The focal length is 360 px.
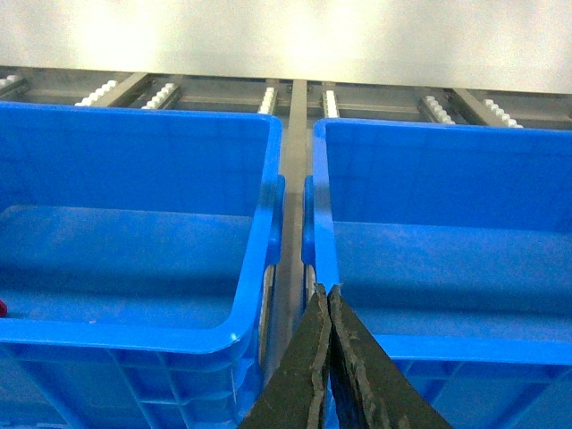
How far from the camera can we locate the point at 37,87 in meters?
1.04

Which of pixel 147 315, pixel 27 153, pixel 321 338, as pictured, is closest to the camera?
pixel 321 338

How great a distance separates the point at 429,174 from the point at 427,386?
327mm

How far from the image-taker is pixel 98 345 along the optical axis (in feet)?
0.61

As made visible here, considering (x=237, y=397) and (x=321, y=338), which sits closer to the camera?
(x=321, y=338)

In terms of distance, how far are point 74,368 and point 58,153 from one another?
353 mm

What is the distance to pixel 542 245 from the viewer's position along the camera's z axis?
0.51 m

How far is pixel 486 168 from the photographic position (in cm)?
47.1

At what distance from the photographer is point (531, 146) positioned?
449mm

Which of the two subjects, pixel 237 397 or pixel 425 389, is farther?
pixel 237 397

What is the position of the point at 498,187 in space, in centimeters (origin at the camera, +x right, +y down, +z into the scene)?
(28.6, -4.8, 48.9)

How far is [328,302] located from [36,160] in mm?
529

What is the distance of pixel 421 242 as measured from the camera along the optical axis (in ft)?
1.66

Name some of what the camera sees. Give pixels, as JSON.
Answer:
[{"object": "blue box", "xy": [117, 333]}]

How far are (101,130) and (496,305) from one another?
53.4 centimetres

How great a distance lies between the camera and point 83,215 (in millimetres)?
513

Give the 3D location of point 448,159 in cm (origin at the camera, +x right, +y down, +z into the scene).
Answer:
(20.5, -8.2, 46.2)

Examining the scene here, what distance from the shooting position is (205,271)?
17.58 inches
